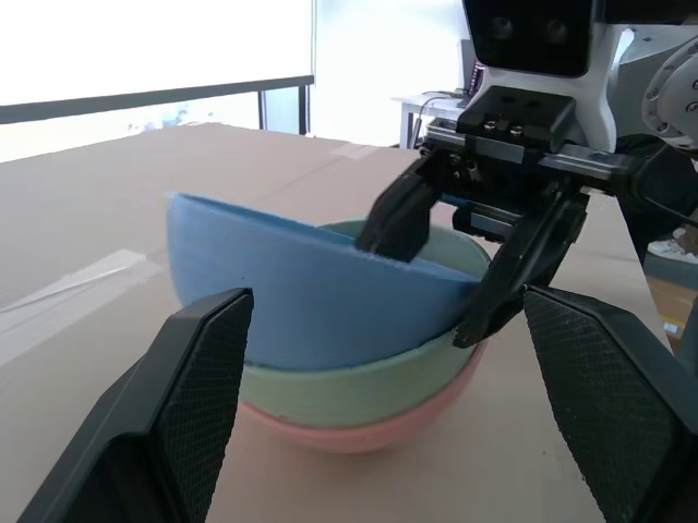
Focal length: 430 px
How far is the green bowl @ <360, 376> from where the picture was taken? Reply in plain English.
Looking through the camera, the green bowl @ <360, 376> is about 14.9 centimetres away.
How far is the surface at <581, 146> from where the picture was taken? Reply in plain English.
Looking through the camera, the surface at <581, 146> is about 17.9 centimetres away.
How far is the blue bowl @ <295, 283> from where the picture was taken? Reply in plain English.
Looking through the camera, the blue bowl @ <295, 283> is about 14.0 centimetres away.
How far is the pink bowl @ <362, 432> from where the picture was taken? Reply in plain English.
Looking through the camera, the pink bowl @ <362, 432> is about 16.8 centimetres away.
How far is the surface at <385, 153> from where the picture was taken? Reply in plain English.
Looking through the camera, the surface at <385, 153> is about 73.3 centimetres away.
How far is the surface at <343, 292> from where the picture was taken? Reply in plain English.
Looking through the camera, the surface at <343, 292> is about 14.0 centimetres away.
